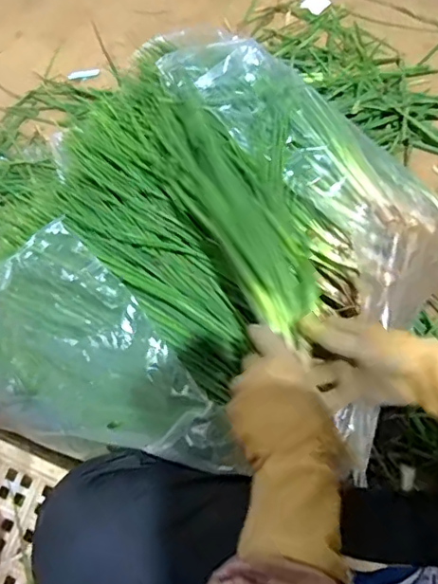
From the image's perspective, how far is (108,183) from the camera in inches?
26.90

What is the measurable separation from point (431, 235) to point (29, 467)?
1.808ft

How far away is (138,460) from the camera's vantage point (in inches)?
16.63

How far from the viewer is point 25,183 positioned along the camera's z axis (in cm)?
85.5

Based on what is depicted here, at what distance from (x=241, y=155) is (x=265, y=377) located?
314 mm

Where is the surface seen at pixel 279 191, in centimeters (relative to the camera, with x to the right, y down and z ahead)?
(7.1, -12.2, 64.3)

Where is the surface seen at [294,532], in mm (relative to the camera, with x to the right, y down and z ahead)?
(42, 140, 344)

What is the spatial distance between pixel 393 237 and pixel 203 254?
0.22 metres

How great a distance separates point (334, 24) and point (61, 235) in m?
0.81

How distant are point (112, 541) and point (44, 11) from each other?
3.531 ft

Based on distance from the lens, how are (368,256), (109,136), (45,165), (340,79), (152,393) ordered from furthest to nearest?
(340,79) → (45,165) → (109,136) → (368,256) → (152,393)

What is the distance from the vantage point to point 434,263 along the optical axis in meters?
0.71

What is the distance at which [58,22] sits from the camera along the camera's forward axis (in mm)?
1047

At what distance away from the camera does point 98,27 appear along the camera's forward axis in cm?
104.5

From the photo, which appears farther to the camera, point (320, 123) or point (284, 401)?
point (320, 123)

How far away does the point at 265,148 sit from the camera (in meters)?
0.65

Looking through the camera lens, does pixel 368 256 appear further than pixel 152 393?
Yes

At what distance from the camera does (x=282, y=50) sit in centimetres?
102.1

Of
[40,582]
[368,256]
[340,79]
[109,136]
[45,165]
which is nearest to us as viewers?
[40,582]

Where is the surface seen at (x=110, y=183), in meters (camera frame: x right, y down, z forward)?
(-0.144, -0.145, 0.682)

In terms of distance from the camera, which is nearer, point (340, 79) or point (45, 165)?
point (45, 165)

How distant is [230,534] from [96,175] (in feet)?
1.54

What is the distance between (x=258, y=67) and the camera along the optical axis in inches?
26.68
